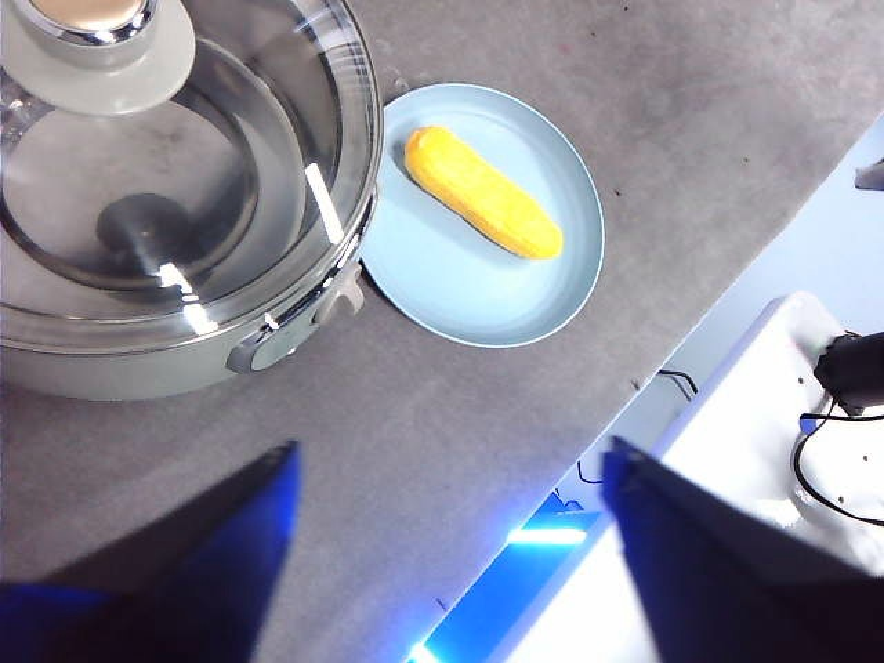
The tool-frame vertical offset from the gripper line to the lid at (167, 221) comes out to 0.3 inches up.
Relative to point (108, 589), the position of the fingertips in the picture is higher.
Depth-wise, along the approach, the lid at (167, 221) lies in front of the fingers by 9.3 inches.
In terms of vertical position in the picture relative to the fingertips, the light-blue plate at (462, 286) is further up.
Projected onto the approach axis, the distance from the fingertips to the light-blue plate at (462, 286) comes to 12.5 inches.
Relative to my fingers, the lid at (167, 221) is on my left.
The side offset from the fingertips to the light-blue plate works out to 0.3 inches to the right.
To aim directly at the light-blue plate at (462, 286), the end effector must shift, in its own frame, down.
